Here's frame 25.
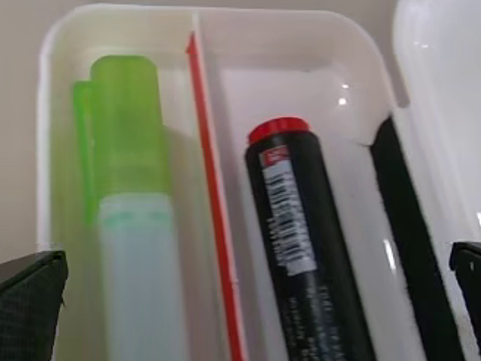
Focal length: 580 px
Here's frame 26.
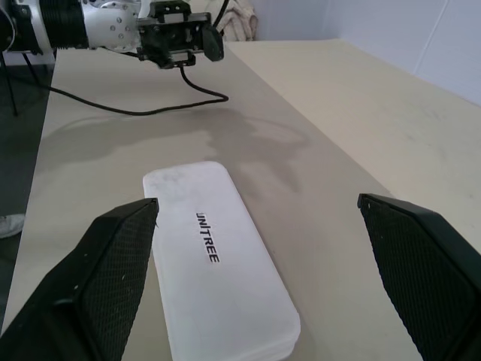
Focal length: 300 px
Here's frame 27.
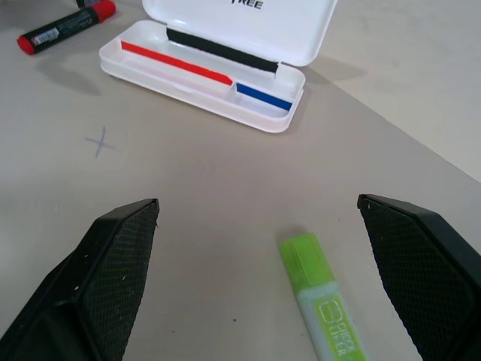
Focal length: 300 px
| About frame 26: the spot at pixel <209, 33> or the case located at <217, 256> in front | the case located at <217, 256> |
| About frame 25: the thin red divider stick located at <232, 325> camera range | 5 in |
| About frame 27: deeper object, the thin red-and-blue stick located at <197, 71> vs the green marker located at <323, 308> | the thin red-and-blue stick |
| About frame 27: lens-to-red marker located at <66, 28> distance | 12 in |
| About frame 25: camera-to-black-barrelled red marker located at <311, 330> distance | 5 in |
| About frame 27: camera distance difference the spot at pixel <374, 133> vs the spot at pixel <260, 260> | 3 in |
